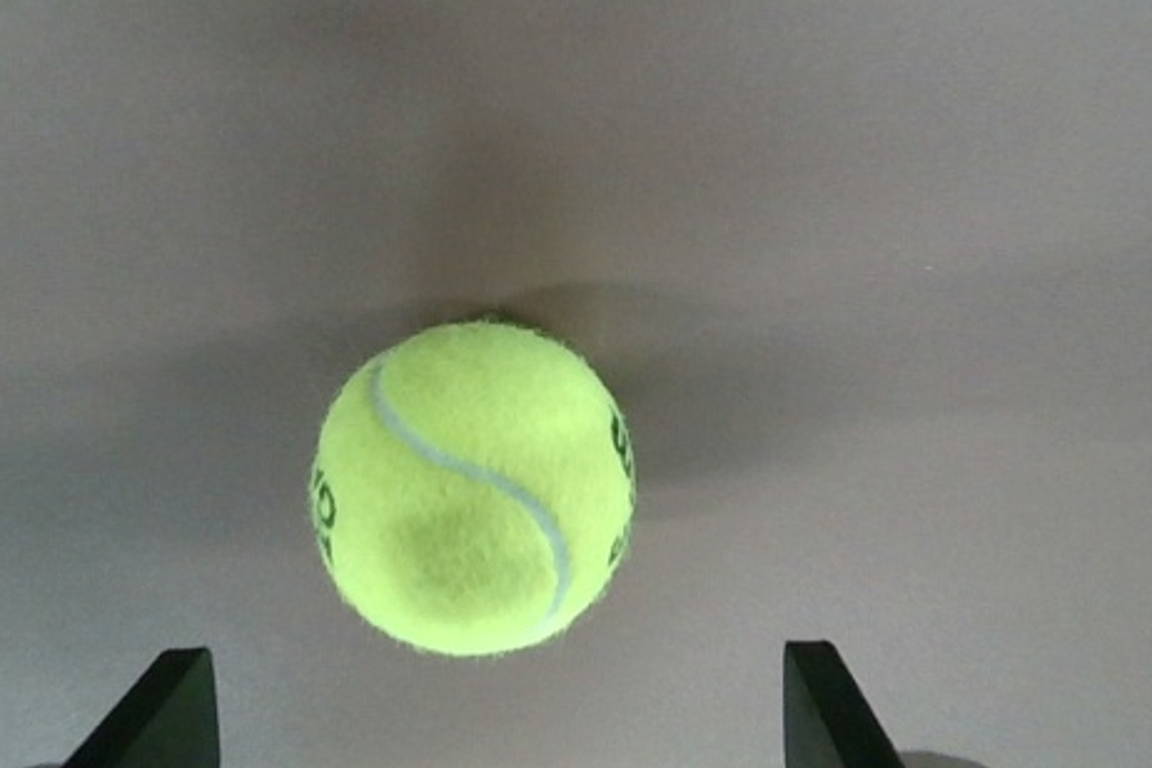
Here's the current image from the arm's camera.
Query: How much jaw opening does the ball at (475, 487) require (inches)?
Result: 2.6 inches
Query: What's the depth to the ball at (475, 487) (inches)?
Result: 6.9 inches
